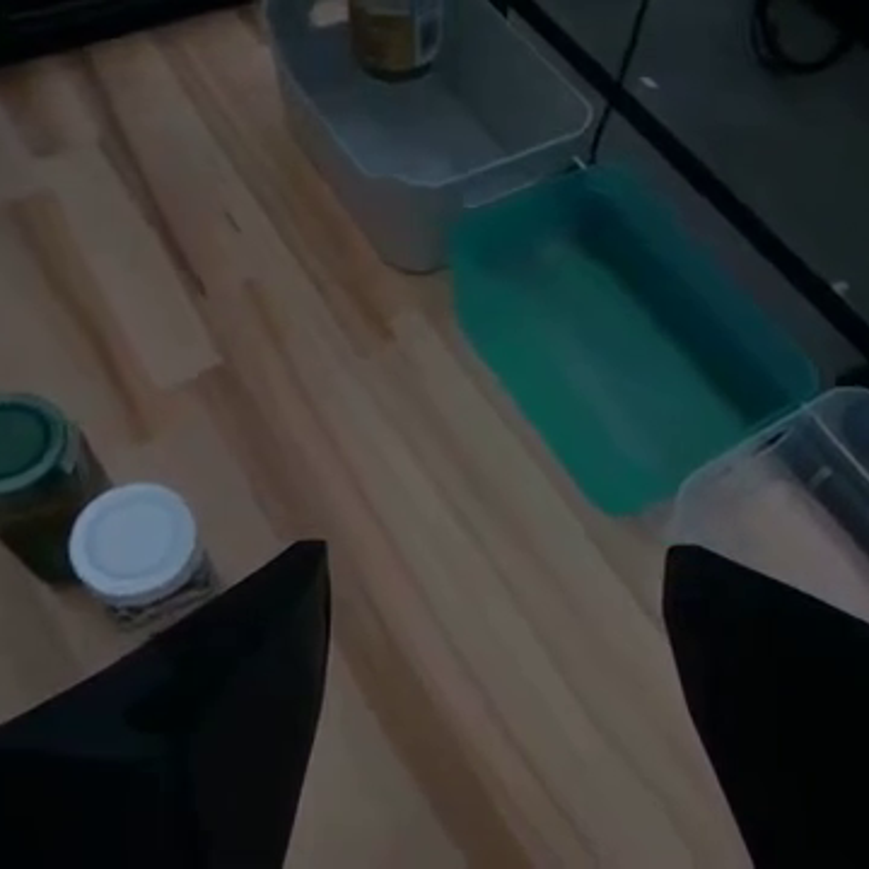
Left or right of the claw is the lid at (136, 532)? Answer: left
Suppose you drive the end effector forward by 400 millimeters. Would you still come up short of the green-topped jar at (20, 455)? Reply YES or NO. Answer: NO
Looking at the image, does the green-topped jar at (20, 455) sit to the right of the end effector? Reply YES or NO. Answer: NO
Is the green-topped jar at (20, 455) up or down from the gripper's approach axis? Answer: down
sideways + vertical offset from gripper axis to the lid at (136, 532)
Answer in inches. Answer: left 4.7 inches, then down 3.0 inches
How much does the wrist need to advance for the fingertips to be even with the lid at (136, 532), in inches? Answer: approx. 6.3 inches
